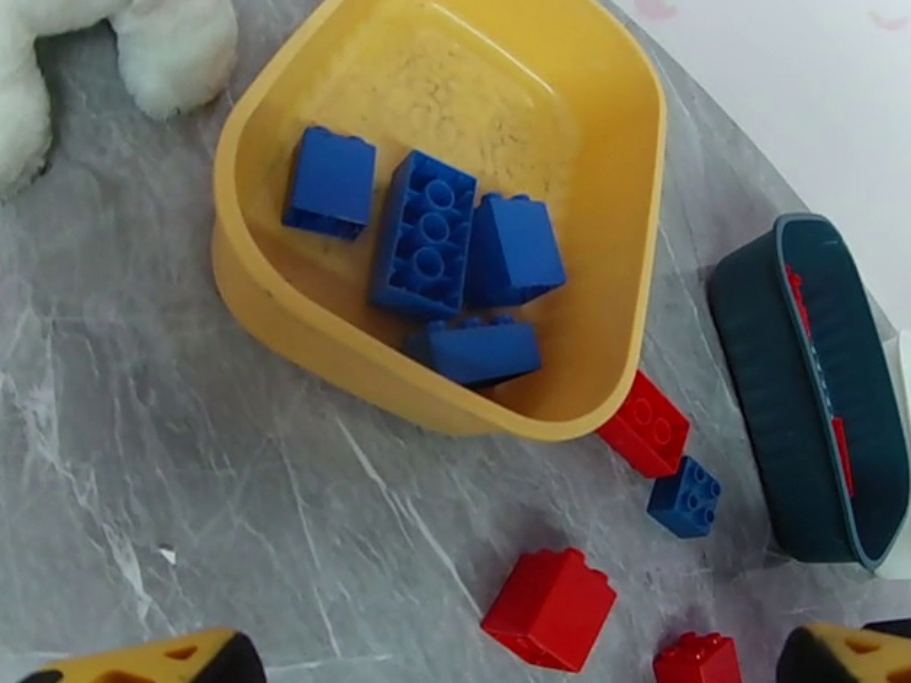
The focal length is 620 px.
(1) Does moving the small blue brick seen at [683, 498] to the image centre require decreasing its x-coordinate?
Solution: yes
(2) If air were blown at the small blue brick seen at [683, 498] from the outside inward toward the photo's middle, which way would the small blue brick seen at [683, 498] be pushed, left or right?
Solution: left
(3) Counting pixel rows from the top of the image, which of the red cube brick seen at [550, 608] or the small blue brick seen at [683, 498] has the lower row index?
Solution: the small blue brick
